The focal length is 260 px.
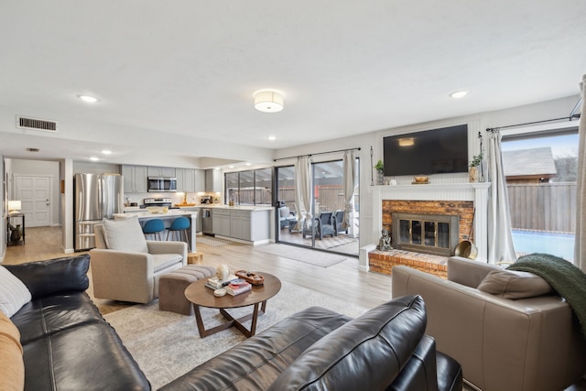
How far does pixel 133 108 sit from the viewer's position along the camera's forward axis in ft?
10.5

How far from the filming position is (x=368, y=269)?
14.0 feet

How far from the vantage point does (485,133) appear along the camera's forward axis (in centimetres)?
356

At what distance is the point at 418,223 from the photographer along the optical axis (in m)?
4.22

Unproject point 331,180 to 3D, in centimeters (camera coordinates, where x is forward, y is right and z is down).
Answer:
(592, 88, -33)

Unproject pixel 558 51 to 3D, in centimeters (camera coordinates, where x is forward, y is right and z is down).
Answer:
(204, 207, -112)

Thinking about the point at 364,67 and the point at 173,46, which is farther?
the point at 364,67

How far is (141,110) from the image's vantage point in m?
3.26

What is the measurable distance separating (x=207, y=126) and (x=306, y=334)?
137 inches

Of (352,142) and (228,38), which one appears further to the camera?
(352,142)

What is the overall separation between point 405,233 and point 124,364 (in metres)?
4.12

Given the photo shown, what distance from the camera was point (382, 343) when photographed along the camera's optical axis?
0.80 meters

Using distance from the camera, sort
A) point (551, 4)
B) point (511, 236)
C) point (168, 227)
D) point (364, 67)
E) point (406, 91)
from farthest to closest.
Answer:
1. point (168, 227)
2. point (511, 236)
3. point (406, 91)
4. point (364, 67)
5. point (551, 4)

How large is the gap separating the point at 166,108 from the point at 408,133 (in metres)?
3.57

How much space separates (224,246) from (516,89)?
590cm

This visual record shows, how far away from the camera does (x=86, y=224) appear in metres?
5.77

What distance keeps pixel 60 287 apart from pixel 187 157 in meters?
6.32

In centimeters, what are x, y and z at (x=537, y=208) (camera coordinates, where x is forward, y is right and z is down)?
(337, 316, 17)

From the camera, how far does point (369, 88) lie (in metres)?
2.69

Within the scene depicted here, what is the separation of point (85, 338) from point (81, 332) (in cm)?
9

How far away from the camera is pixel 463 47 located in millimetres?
1944

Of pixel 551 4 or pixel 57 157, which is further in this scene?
pixel 57 157

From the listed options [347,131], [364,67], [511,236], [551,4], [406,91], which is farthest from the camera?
[347,131]
